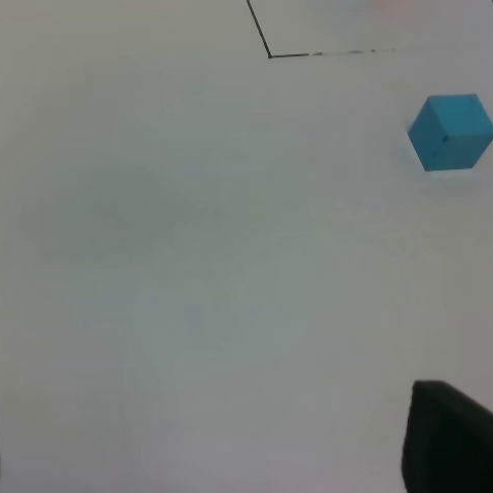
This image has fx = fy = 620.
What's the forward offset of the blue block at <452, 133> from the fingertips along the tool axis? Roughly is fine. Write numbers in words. Twelve inches.
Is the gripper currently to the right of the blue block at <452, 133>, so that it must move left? No.
